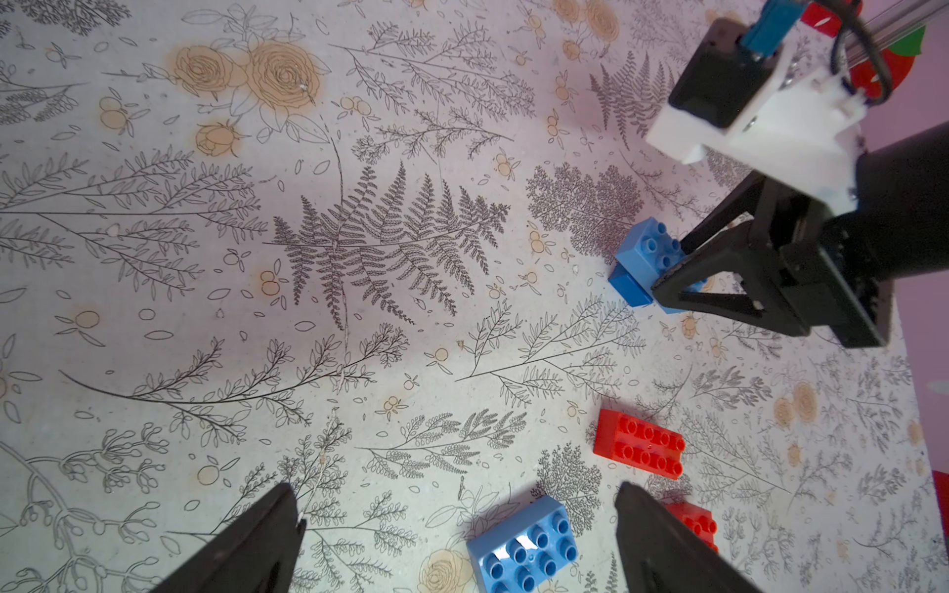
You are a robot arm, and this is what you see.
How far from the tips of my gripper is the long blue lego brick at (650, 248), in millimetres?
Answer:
206 mm in a straight line.
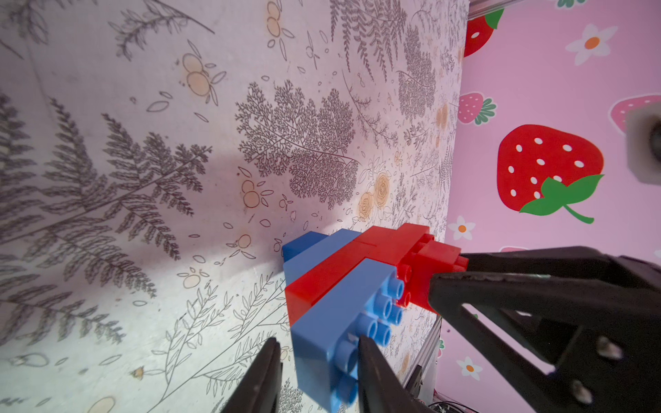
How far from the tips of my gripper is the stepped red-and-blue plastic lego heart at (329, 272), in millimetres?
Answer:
34 mm in a straight line.
